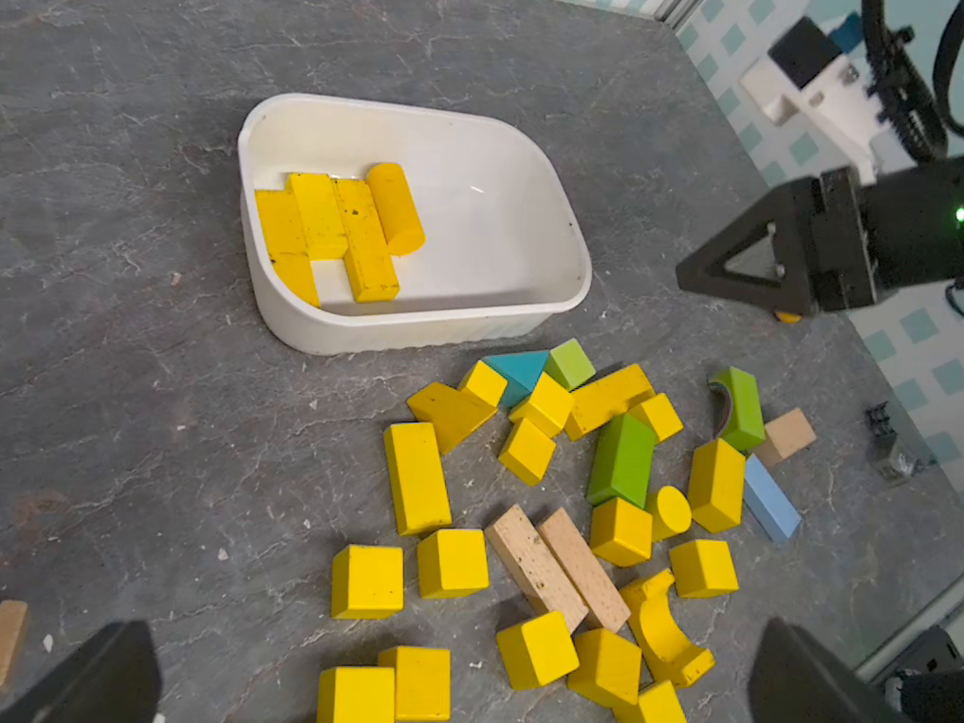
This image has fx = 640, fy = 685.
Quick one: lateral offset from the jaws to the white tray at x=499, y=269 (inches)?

right 1.7 inches

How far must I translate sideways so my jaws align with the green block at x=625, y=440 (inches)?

right 5.1 inches

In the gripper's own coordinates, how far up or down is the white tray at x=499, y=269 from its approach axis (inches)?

down 4.8 inches

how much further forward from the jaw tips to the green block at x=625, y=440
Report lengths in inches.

11.8 inches

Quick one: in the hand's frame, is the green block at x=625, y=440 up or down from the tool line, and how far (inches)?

down 7.8 inches

